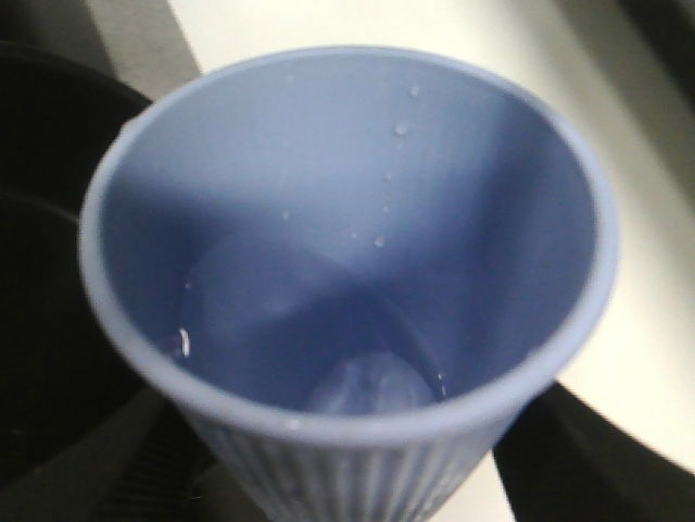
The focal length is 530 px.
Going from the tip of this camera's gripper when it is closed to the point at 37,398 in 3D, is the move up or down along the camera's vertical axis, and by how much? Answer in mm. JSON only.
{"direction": "down", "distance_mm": 38}

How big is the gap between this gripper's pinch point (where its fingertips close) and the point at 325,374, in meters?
0.057

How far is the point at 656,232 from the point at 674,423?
0.124 m

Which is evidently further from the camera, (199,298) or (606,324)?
(606,324)

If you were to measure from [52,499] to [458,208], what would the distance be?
98 millimetres

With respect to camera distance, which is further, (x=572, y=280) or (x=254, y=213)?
(x=254, y=213)

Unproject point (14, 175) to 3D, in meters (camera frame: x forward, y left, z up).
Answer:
(0.263, 0.165, 0.036)

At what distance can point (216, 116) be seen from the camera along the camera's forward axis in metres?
0.119

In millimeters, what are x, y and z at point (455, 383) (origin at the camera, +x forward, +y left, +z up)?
(98, -19, -25)

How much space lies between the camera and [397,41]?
1.332ft

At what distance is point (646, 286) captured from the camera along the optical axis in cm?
34.1

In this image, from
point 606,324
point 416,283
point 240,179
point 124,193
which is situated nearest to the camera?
point 124,193

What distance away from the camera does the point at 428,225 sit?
5.47 inches

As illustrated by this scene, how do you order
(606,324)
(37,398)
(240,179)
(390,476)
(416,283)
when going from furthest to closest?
(606,324), (37,398), (416,283), (240,179), (390,476)

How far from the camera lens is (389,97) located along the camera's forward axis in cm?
12.6

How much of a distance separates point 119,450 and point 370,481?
1.49 inches

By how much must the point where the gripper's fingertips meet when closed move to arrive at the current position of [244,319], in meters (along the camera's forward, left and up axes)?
(0.028, 0.030, 0.013)

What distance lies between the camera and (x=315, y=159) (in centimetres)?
13.7

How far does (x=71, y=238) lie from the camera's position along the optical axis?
0.279 m

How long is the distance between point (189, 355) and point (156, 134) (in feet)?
0.167

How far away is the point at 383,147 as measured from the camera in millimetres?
135

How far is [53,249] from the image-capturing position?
0.275 metres

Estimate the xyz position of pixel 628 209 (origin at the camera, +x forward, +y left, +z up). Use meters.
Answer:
(0.341, -0.176, 0.026)

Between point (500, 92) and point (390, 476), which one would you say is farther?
point (500, 92)

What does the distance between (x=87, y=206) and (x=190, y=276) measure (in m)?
0.036

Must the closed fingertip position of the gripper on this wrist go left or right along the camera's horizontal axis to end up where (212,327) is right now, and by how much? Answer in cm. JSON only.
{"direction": "left", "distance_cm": 3.6}

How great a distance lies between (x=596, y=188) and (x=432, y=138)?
4.5 centimetres
